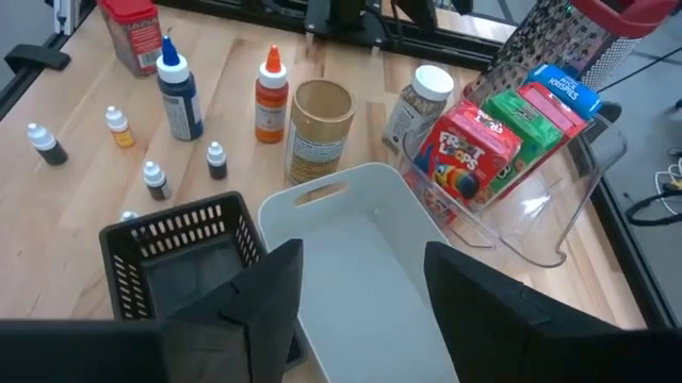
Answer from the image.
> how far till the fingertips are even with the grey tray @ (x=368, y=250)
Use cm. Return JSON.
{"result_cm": 22.2}
